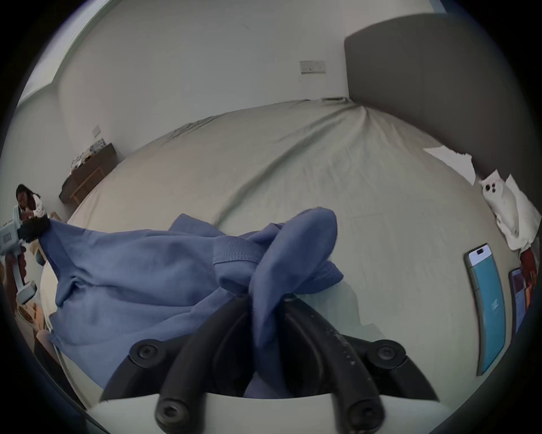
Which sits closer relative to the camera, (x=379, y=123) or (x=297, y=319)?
(x=297, y=319)

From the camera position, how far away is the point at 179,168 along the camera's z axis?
36.3 centimetres

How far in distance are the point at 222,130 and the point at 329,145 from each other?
467mm

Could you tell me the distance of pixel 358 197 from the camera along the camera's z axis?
18.4cm

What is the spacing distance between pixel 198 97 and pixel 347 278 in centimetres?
135.8

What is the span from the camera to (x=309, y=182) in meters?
0.22

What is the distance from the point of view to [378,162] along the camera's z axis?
234mm

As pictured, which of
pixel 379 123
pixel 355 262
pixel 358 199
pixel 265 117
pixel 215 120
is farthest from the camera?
pixel 215 120

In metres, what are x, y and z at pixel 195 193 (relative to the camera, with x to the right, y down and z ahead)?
(-0.130, -0.040, 0.253)

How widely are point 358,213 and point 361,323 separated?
0.12m

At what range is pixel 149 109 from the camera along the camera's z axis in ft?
2.88

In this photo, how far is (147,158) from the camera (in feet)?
1.95

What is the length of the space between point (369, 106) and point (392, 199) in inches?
33.82

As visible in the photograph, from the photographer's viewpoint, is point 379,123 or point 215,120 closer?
point 379,123

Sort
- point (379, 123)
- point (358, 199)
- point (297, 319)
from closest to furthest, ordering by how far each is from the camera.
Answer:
point (297, 319) < point (358, 199) < point (379, 123)

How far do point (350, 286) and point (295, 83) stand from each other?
1.23m

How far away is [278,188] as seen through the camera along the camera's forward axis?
22.1cm

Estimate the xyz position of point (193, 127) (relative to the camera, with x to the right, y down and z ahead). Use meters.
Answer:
(-0.500, -0.576, 0.847)

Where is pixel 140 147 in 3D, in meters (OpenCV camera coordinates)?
(-1.260, -0.679, 1.112)

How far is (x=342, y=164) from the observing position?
24.2cm

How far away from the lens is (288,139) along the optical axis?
0.35 meters

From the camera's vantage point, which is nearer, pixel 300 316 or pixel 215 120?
pixel 300 316

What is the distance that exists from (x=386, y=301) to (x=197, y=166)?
40.6 centimetres
